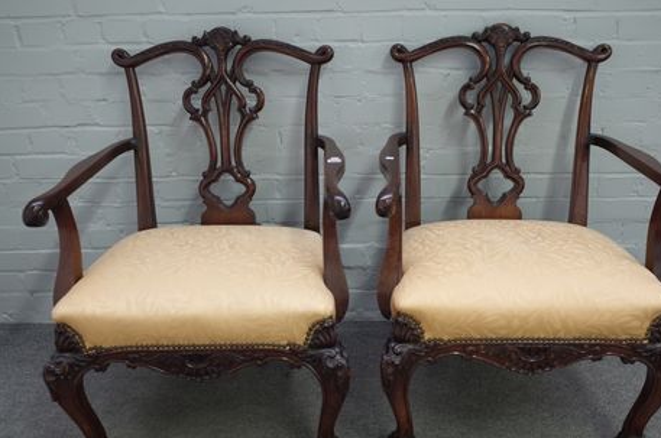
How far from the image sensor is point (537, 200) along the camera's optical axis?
1.97 meters

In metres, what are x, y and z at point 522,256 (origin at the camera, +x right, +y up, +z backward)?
(0.44, -0.09, -1.44)

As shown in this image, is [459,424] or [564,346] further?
[459,424]

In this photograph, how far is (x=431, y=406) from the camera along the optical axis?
1.71 meters

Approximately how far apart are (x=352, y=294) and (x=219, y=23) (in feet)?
3.10

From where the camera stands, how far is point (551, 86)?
1842 mm

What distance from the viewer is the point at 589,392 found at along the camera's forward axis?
1745 mm

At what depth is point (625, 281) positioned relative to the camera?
1.34 metres

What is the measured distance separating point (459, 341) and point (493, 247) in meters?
0.26

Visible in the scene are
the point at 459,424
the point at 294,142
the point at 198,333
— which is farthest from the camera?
the point at 294,142

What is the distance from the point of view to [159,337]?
1344mm

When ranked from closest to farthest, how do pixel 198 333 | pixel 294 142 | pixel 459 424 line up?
pixel 198 333
pixel 459 424
pixel 294 142

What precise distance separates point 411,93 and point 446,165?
0.29m

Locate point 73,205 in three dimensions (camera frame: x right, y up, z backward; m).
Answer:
(-0.81, 0.04, -2.04)

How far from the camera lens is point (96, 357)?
138 centimetres

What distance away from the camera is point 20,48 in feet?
6.11

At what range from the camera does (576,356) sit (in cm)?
135

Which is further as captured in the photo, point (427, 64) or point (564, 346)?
point (427, 64)

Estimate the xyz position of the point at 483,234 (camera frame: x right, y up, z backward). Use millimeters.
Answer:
(381, -40, -1566)

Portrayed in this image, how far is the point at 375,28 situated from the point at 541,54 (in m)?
0.48

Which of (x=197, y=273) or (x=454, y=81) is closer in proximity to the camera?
(x=197, y=273)

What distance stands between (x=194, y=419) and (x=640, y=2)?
5.50 ft

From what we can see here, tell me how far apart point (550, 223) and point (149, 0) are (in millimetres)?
1249
